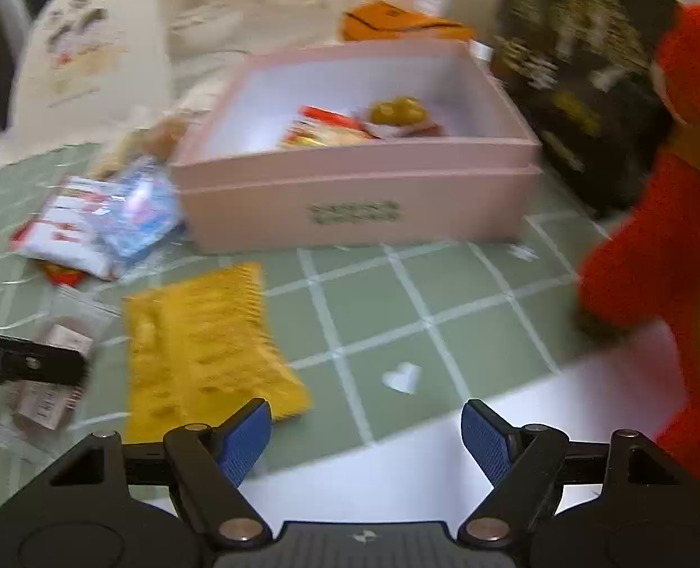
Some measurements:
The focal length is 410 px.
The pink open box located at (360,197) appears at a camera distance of 21.8cm.
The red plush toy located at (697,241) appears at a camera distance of 11.5cm.
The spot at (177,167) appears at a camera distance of 20.6cm.
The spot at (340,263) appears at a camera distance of 23.5cm.
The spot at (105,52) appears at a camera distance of 40.6cm.
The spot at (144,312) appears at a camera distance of 20.1cm.
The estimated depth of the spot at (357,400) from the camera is 17.8cm.
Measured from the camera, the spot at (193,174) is 20.9cm away.
